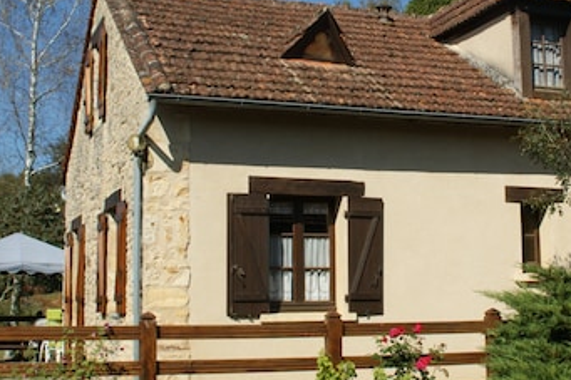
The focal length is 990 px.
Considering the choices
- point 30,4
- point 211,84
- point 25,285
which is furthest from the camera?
point 25,285

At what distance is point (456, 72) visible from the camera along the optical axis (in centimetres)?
1440

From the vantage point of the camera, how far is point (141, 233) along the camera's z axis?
12035 millimetres

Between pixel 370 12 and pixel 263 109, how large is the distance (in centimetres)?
483

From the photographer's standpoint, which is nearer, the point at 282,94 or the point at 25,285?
the point at 282,94

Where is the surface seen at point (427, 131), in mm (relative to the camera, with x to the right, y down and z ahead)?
(1896, -780, 13091)

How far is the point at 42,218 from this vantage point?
88.1 feet

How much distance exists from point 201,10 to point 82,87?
4.13m

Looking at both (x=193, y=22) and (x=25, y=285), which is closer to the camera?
(x=193, y=22)

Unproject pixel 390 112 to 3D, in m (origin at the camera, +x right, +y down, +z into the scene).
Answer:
(1.34, -0.98, 12.47)

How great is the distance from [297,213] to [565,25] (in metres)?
5.48

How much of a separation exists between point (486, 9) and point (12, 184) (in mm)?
25346

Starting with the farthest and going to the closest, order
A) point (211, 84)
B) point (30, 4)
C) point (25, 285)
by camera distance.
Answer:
point (25, 285), point (30, 4), point (211, 84)

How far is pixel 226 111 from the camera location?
12.0 m

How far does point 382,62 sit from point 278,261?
356cm

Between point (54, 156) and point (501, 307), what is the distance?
76.8ft

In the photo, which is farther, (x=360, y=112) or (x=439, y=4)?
(x=439, y=4)

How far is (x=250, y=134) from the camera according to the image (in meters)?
12.1

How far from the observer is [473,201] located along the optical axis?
43.2ft

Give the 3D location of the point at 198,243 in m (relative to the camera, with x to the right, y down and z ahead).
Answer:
(-1.00, 0.61, 11.68)

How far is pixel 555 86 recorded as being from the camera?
1457cm

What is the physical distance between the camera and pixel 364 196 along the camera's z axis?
12.5 meters

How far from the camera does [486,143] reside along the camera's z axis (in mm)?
13419
